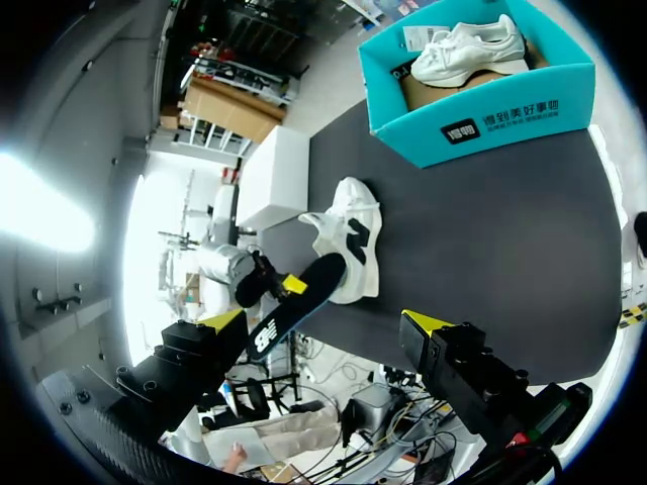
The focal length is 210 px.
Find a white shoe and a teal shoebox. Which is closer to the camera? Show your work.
White shoe: at (349, 227), depth ≈ 43.7 cm
Teal shoebox: at (435, 125), depth ≈ 25.1 cm
Depths: 25.1 < 43.7
Answer: teal shoebox
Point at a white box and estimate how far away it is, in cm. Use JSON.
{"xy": [273, 196], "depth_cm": 62.7}
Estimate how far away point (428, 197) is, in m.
0.374
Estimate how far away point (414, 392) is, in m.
0.857
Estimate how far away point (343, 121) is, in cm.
61.0
